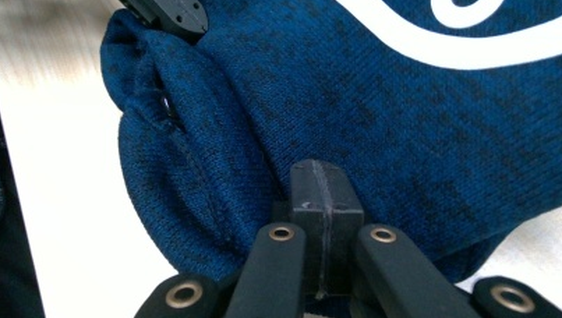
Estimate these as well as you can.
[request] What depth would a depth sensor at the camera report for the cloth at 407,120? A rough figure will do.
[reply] 9 cm.
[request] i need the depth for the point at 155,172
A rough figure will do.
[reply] 11 cm.
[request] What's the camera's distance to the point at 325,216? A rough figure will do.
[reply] 8 cm.
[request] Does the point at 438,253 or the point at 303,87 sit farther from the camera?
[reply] The point at 303,87.
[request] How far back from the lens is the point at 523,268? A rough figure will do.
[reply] 11 cm.
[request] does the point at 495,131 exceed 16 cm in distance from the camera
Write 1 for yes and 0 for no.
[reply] 0
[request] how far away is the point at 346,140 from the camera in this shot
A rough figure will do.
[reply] 10 cm.
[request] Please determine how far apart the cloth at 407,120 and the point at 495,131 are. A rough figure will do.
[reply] 2 cm.
